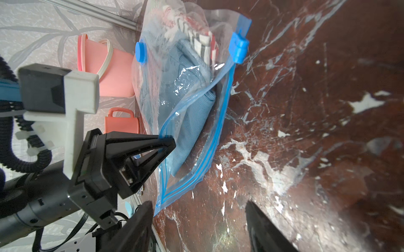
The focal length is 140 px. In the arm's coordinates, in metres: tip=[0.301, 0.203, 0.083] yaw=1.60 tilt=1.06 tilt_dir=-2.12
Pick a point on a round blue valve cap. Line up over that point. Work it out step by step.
Round blue valve cap: at (139, 53)
Going straight down, the gripper lands at: (263, 185)
Gap right in the image ≈ -0.209 m
Gap up in the image ≈ 0.190 m
Image right, in the arm's axes = (cos(yaw), sin(yaw)) = (cos(1.60), sin(1.60)) = (-0.029, 1.000)
Image up, in the arm's axes = (-sin(yaw), cos(yaw)) = (-1.000, -0.029)
Move = gap right × image right + gap up × image up = -0.209 × (-0.029, 1.000) + 0.190 × (-1.000, -0.029) = (-0.184, -0.215) m
New position = tip + move = (0.301, 0.203) + (-0.184, -0.215) = (0.117, -0.012) m
Distance to move = √((-0.184)² + (-0.215)²) = 0.283 m
Lined up before the move (within 0.02 m)? 0.283 ≥ 0.02, so no
